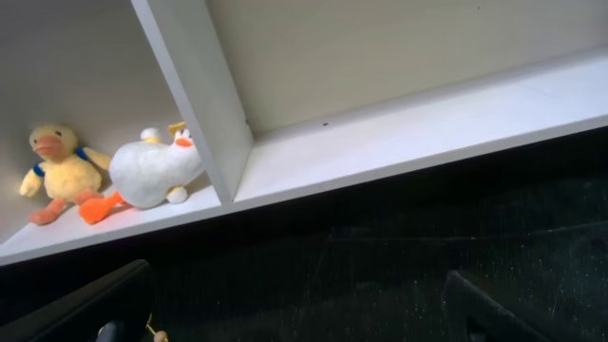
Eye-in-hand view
[request] Say someone nudges the yellow duck straight away from the middle of the picture. Would it slide left or right?
[reply] Left
[request] Suppose the gripper grabbed at its current spot and missed the yellow duck; from the camera's view, was the yellow duck to the right or left of the miss?
[reply] Left
